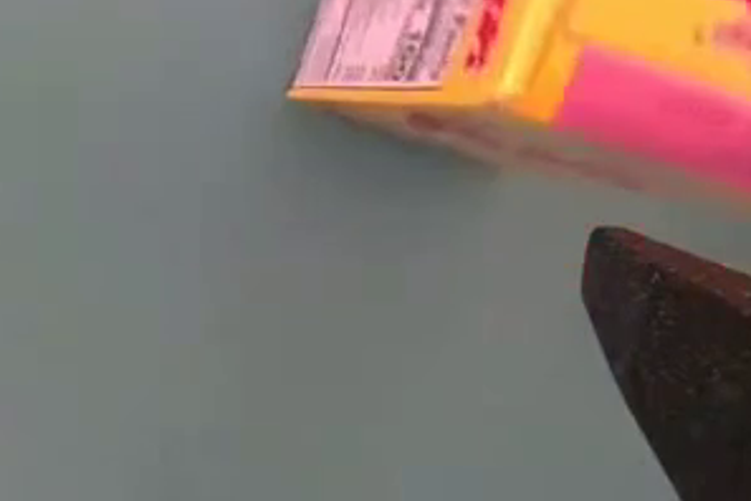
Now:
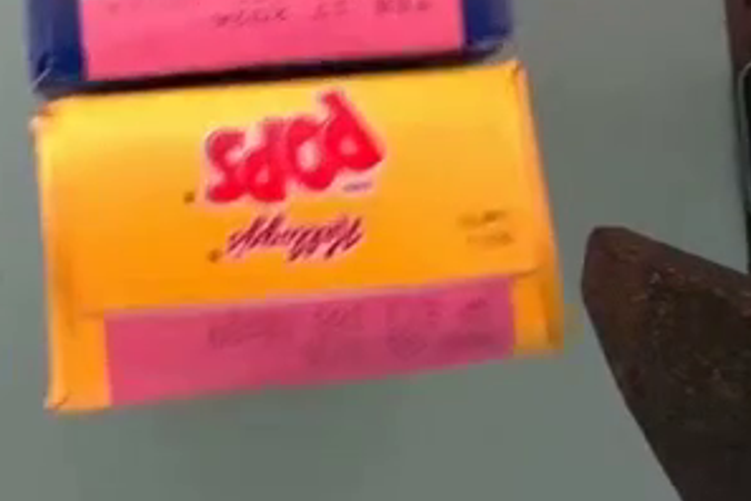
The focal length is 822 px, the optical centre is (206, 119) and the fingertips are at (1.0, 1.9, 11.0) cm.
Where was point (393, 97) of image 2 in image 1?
out of view
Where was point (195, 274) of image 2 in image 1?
[673, 43]
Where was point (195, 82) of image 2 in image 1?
out of view
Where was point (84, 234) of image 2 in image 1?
out of view
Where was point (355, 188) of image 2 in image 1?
out of view
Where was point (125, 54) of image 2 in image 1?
out of view
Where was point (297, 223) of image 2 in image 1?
out of view
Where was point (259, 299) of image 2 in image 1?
[714, 88]
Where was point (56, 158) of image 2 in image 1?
out of view
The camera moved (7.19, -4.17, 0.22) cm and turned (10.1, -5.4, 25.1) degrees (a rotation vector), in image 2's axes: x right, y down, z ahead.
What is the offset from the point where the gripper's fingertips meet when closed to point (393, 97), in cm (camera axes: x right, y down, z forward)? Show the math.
In image 1: out of view, so can't triangulate
Depth ≈ 11.4 cm
Right of the camera = (x − centre x) × depth / focal length = (393 − 206) × 11.4 / 822 = 2.6 cm
Down from the camera = (y − centre y) × depth / focal length = (97 − 119) × 11.4 / 822 = -0.3 cm
Offset = (right, down, depth) − fingertips = (2.6, -0.3, 11.4) − (1.0, 1.9, 11.0) = (1.6, -2.2, 0.4) cm
Would closing now pinch that exact spot? no
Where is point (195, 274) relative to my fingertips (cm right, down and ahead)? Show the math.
In image 1: (673, 43)
Lens distortion: small
With the camera's turn undone = (673, 43) rotated by (-10.1, 5.4, -25.1) degrees = (718, -31)
Shift in x = 718 − 195 = 523 px
Pixels from centre = 718 − 206 = 512 px
Depth = (focal length × move right − pixels from centre × move ahead) / shift = (822 × 7.19 − 512 × 0.22) / 523 = (5910.18 − 112.64) / 523 = 5797.54 / 523 = 11.1 cm
Right of the camera = (x − centre x) × depth / focal length = (195 − 206) × 11.1 / 822 = -0.1 cm
Down from the camera = (y − centre y) × depth / focal length = (274 − 119) × 11.1 / 822 = 2.1 cm
Offset = (right, down, depth) − fingertips = (-0.1, 2.1, 11.1) − (1.0, 1.9, 11.0) = (-1.1, 0.2, 0.1) cm
Would closing now pinch that exact spot? yes
